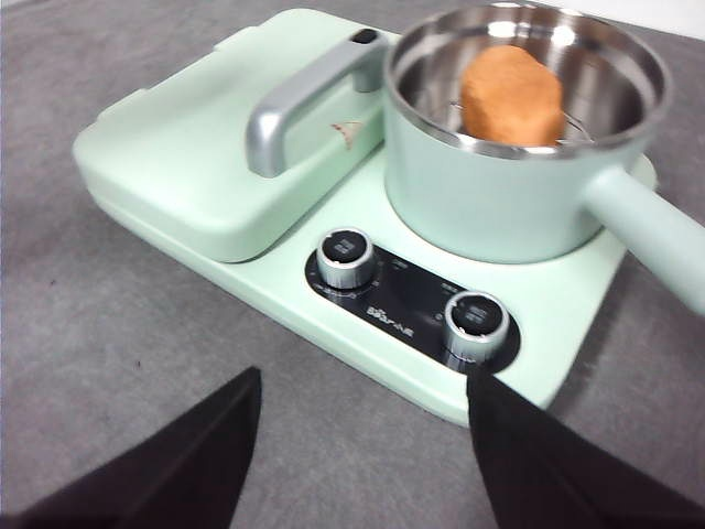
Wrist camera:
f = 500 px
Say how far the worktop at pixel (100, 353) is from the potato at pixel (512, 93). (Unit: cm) 30.5
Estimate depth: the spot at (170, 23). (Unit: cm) 62.1
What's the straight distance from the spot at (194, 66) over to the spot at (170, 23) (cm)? 28.5
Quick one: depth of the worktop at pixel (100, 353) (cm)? 33.1
